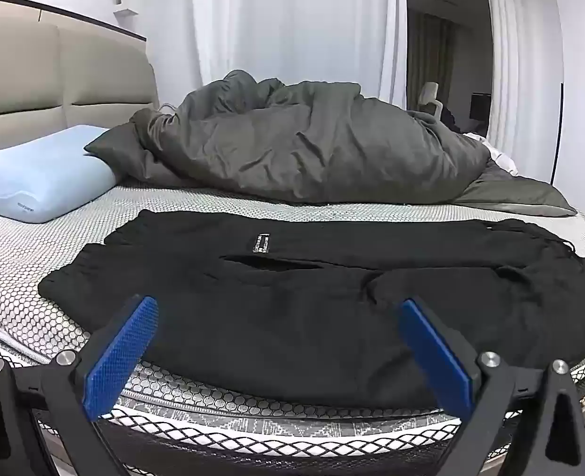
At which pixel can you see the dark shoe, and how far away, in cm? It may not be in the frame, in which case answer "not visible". not visible
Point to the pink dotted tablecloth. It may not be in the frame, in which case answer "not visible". not visible
Along the viewing direction, how far away is the crumpled dark grey duvet @ (310,143), in cm? It may not be in the frame, in which case answer "not visible". approximately 72.1cm
small white label visible? yes
